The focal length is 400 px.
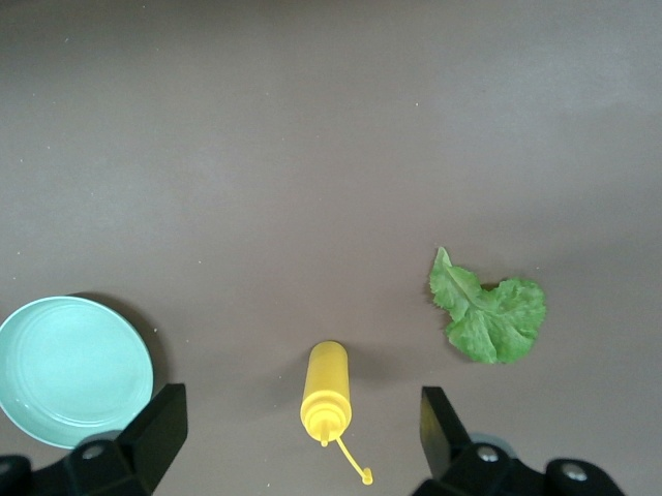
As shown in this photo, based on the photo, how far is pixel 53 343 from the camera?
1.642ft

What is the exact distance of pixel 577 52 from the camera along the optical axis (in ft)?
1.480

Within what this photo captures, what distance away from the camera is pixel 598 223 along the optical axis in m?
0.480

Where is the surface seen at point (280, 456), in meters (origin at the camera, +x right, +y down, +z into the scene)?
(-0.070, 0.274, 0.528)

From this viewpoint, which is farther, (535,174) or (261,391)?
(261,391)

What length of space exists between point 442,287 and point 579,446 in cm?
29.1

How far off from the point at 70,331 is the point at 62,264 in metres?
0.085

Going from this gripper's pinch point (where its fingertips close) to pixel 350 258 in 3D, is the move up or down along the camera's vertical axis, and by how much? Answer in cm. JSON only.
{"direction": "up", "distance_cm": 4.9}

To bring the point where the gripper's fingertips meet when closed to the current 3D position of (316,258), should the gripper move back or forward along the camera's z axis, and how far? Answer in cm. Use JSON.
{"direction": "forward", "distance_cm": 32.4}

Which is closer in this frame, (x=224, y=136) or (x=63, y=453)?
(x=224, y=136)

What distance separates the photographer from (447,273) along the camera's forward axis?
48.3 cm

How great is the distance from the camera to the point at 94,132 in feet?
1.535

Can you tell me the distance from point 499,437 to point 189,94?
0.578 m

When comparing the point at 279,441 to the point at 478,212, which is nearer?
the point at 478,212

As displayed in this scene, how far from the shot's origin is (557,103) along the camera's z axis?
1.507 ft

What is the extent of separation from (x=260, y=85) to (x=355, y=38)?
4.73 inches

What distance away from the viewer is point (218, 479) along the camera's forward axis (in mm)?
533

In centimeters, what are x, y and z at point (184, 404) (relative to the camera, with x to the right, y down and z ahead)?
(-5.7, 5.9, 15.2)

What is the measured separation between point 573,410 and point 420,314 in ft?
0.794

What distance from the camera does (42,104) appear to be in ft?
1.522

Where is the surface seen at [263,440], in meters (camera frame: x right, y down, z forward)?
(-0.092, 0.252, 0.524)

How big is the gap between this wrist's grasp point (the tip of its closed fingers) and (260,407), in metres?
0.392

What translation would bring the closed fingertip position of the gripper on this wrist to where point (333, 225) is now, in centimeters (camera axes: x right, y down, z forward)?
(1.1, -8.8, 31.8)

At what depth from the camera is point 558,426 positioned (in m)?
0.519

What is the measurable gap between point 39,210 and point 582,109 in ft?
2.156
